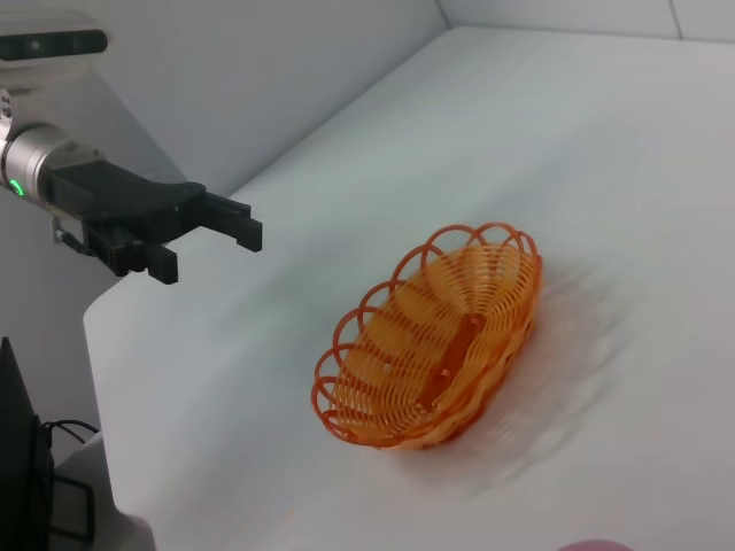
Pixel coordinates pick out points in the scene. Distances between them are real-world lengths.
The estimated distance from pixel (690, 187) to pixel (299, 386) is 30.1 cm.
The depth at pixel (690, 187) is 45.3 cm.
The actual distance between pixel (573, 256) and pixel (114, 193) is close to 30.1 cm.
Pixel (635, 102) has a depth from the camera of 56.2 cm.
